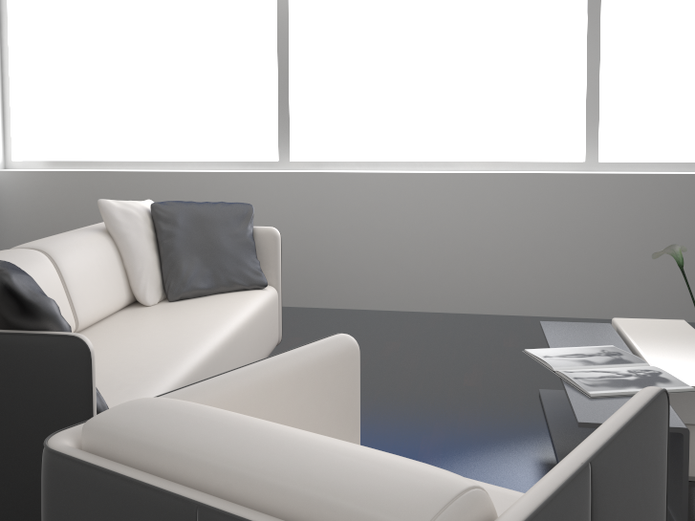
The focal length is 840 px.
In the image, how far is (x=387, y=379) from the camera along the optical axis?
392 centimetres

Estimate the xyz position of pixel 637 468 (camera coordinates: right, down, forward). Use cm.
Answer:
(49, 35, 149)

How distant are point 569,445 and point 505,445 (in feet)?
0.73

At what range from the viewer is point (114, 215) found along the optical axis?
12.3ft

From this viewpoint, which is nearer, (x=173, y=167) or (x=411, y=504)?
(x=411, y=504)

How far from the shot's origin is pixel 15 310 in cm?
204

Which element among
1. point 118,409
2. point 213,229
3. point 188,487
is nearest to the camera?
point 188,487

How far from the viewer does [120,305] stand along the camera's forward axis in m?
3.62

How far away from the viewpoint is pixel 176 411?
4.45 ft

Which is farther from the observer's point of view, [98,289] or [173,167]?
[173,167]

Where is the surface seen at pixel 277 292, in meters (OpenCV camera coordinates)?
(-0.35, 0.15, 4.21)

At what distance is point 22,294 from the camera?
6.61ft

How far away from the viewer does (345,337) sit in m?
2.02

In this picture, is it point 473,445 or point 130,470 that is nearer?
point 130,470

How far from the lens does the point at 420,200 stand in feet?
17.1

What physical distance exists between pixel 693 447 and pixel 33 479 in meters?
2.23

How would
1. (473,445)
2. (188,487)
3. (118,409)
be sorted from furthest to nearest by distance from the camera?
(473,445) > (118,409) > (188,487)

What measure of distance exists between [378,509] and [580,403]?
171 centimetres

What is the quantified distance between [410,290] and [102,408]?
330cm

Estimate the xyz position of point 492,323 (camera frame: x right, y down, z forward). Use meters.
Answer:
(0.85, 0.36, 5.01)

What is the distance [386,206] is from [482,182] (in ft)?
1.98

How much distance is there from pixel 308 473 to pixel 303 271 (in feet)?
14.1

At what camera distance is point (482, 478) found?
2.86 m
